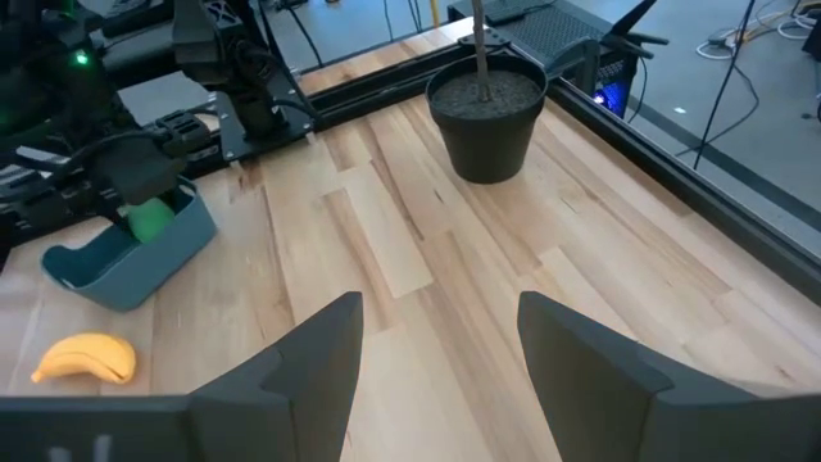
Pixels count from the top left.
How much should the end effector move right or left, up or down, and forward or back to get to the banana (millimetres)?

It's 288 mm to the left, 173 mm down and 210 mm forward.

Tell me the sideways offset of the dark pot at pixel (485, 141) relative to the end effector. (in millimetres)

My estimate is 65 mm to the right.

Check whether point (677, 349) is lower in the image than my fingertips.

Yes.

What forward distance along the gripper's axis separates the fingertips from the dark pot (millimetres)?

Roughly 313 mm ahead of the tips.

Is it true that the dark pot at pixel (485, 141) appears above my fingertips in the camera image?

Yes.

